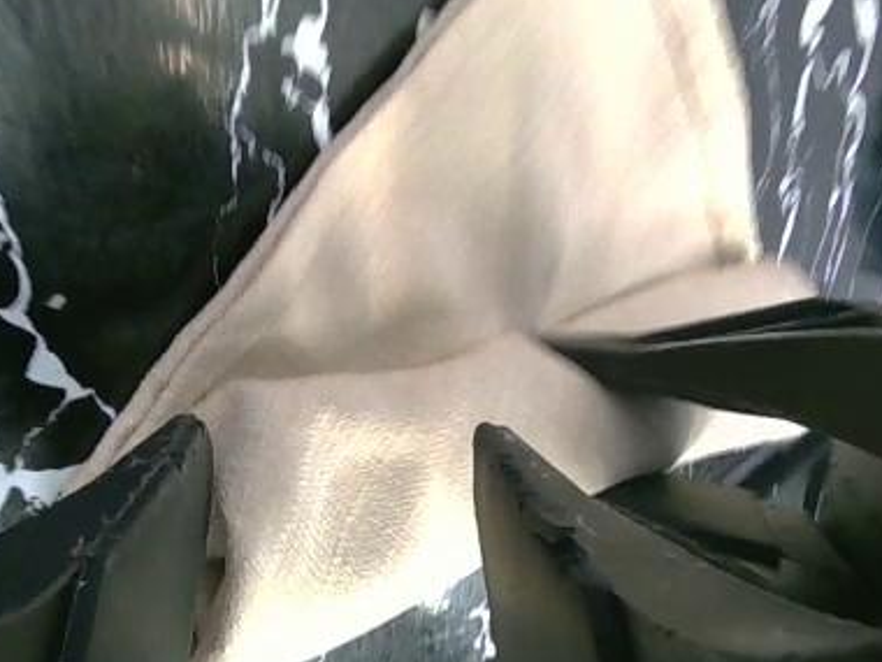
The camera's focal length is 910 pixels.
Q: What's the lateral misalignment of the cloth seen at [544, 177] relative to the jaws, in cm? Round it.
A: Right by 5 cm.
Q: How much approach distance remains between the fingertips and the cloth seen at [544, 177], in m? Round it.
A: 0.09 m.
